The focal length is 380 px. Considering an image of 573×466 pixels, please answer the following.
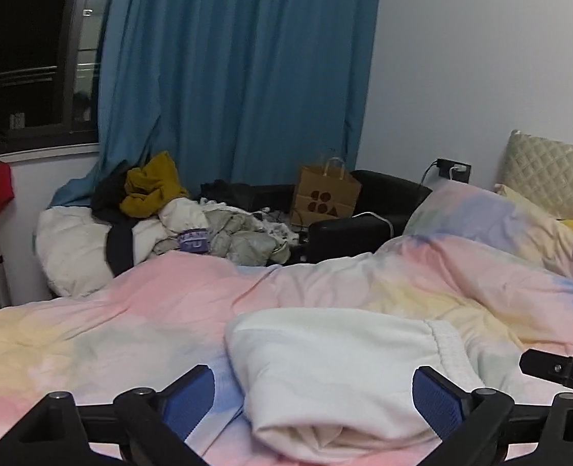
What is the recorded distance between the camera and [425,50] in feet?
6.013

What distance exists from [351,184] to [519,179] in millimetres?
794

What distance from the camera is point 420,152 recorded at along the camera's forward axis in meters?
1.945

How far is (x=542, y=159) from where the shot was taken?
1347 mm

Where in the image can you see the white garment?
[341, 369]

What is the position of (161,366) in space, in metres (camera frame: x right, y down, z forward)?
(-0.197, 0.200, 0.550)

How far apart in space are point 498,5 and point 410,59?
1.972 ft

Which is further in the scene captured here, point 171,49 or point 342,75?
point 342,75

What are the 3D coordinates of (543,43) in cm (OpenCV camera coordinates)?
(113.2, -92.1, 132.0)

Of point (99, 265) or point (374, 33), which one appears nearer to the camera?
point (99, 265)

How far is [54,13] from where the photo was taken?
132.2cm

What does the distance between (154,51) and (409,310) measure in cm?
141.9

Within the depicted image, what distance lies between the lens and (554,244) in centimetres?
97.8

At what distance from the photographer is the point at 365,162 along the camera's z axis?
2.259m

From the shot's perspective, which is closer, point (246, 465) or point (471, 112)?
point (246, 465)

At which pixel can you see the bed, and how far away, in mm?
(55, 348), 546 mm

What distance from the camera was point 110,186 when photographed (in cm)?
134.1

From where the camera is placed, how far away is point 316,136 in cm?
213.7

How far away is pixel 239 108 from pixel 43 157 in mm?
949
